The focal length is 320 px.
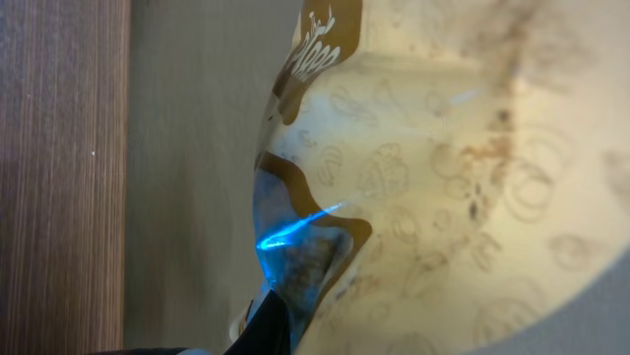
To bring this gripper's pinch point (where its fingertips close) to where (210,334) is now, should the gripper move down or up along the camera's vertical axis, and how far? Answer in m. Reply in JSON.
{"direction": "down", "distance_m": 0.078}

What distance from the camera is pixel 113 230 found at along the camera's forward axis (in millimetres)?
225

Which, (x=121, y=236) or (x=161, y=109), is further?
(x=161, y=109)

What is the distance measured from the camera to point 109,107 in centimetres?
22.9

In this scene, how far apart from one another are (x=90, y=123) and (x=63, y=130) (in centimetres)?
2.2

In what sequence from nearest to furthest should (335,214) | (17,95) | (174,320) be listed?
1. (335,214)
2. (17,95)
3. (174,320)

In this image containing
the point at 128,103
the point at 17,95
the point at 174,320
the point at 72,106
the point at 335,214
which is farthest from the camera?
the point at 128,103

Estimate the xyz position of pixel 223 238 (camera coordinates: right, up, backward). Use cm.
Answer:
(-6.6, -4.6, -23.8)

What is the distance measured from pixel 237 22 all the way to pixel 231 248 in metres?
0.185

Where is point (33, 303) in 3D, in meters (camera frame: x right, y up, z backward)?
(-0.143, -0.065, -0.162)

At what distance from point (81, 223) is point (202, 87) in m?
0.131

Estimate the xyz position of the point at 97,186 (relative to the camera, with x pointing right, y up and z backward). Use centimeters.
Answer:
(-14.4, -0.7, -21.3)

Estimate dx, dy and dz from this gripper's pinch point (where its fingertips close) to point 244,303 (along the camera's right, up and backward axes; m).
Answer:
(-0.048, -0.056, -0.135)

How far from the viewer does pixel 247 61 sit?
0.260 metres

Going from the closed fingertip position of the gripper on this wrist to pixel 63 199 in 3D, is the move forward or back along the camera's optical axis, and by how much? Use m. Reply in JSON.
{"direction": "forward", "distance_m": 0.090}

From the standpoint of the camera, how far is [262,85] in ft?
0.841

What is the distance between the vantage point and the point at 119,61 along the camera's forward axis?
0.802 feet

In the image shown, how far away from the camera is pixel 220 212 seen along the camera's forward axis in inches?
9.49

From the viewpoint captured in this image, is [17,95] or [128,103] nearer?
[17,95]

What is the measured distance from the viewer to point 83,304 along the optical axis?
193 millimetres

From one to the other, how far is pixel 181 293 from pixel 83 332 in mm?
61

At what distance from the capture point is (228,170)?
0.246m

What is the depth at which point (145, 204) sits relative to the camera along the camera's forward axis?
24.5 centimetres

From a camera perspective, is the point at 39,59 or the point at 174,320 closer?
the point at 39,59

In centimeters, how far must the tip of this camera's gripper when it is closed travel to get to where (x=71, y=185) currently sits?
17.6

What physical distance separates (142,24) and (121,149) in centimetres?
11.4

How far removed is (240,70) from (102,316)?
7.95 inches
